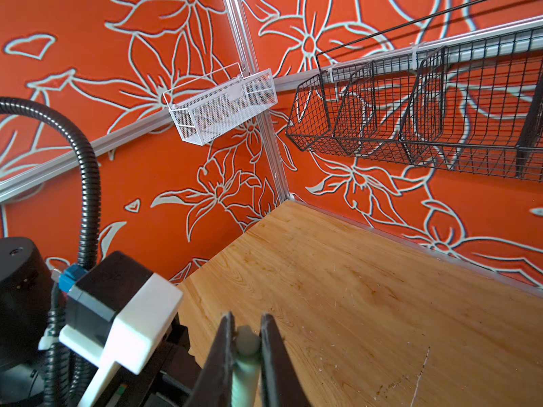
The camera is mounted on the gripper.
> Along the viewing direction, how far away is the pale green pen cap located at (246, 373) (cm)? Leave out the unit.
8.2
> From the camera, how far is the surface at (40, 390) (cm)? Leave out the unit.
14.9
> Which has the larger distance to the camera, the surface at (372, 229) or the surface at (415, 208)?
surface at (372, 229)
